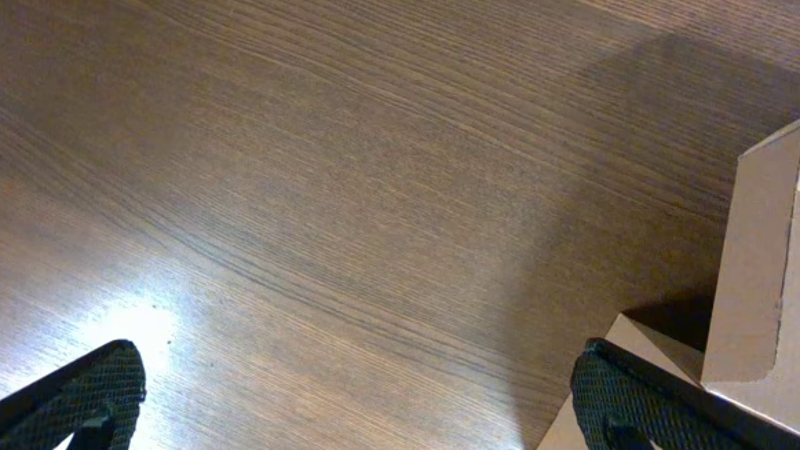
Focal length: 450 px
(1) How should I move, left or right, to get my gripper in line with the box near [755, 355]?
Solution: Right.
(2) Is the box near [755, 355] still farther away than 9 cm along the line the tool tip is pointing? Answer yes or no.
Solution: No.
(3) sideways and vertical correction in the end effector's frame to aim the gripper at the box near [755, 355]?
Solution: Right: 16.6 cm; down: 6.8 cm.
